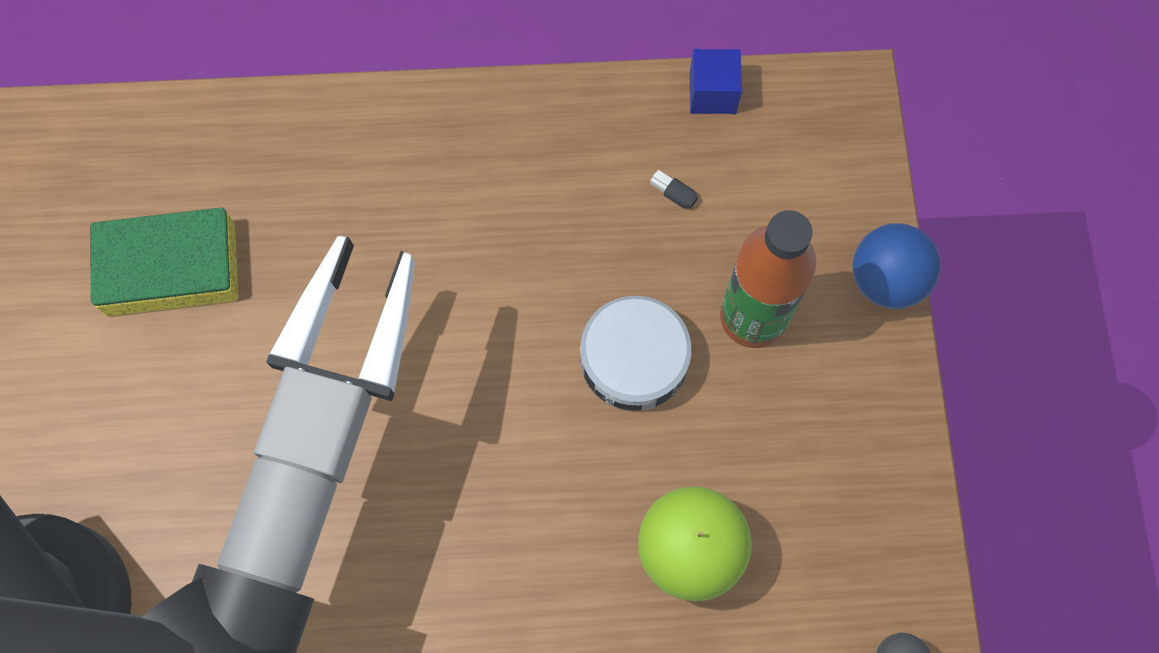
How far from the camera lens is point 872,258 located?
3.104ft

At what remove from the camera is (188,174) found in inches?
40.49

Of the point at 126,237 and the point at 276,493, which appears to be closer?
the point at 276,493

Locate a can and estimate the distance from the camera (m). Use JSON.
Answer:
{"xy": [635, 353], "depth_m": 0.944}

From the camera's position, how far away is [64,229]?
1.013m

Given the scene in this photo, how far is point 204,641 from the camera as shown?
2.441ft

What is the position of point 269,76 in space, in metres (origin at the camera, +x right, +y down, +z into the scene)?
(-0.264, -0.212, 1.057)

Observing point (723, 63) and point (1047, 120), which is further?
point (1047, 120)

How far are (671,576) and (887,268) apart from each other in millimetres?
285

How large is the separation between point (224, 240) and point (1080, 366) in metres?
1.201

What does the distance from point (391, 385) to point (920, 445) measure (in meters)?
0.413

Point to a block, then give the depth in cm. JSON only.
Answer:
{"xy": [715, 81], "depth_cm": 101.3}

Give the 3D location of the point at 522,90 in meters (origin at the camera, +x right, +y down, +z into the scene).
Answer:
(-0.048, -0.200, 1.054)

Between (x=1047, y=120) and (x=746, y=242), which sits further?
(x=1047, y=120)

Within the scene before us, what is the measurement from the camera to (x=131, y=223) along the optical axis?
0.980m

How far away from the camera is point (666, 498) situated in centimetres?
88.9

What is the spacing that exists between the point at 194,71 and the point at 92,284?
3.105 ft

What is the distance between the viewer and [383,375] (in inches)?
32.40

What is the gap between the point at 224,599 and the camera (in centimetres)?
75.8
